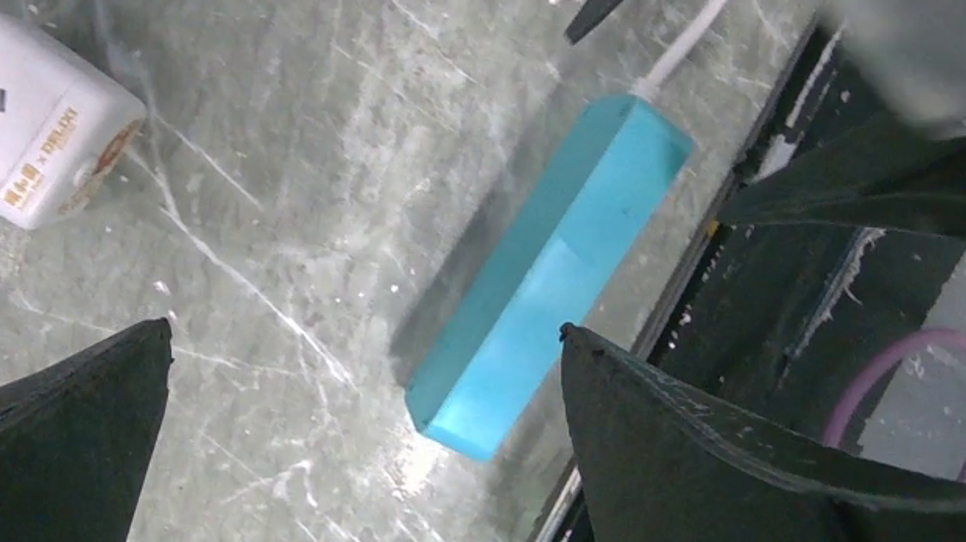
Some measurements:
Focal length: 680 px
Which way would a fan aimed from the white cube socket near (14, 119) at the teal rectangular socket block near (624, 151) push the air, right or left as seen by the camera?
Right
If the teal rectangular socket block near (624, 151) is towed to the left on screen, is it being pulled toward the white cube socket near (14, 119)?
Yes
